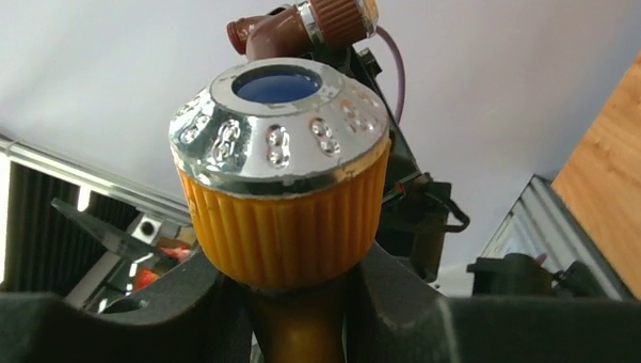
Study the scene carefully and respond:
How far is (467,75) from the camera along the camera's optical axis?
2.191 ft

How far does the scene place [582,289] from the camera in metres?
0.52

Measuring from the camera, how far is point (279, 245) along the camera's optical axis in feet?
0.26

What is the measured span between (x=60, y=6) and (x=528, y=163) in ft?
2.53

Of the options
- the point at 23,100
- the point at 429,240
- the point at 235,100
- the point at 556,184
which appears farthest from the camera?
the point at 23,100

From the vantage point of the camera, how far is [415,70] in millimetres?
674

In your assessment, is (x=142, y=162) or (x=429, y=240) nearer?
(x=429, y=240)

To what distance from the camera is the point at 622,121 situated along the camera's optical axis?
0.57m

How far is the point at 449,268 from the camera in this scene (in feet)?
2.67

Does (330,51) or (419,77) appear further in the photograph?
(419,77)

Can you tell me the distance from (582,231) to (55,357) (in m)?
0.65

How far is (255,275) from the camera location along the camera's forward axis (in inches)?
3.38

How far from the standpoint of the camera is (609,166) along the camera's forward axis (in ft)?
1.87

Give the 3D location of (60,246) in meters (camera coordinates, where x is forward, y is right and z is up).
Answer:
(3.565, -2.020, -0.499)

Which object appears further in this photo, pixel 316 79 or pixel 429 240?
pixel 429 240

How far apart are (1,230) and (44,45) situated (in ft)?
8.58

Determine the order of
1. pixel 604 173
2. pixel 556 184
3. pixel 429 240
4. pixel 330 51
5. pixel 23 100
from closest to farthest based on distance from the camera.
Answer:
pixel 330 51
pixel 429 240
pixel 604 173
pixel 556 184
pixel 23 100

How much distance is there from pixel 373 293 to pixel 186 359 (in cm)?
3.4

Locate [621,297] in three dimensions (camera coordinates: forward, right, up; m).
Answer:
(0.476, 0.311, -0.119)

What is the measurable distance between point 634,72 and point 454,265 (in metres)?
0.41

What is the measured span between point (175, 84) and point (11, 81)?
28.9cm

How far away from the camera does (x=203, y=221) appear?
8.4cm

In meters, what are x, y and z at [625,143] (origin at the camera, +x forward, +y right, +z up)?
(0.556, 0.374, 0.047)
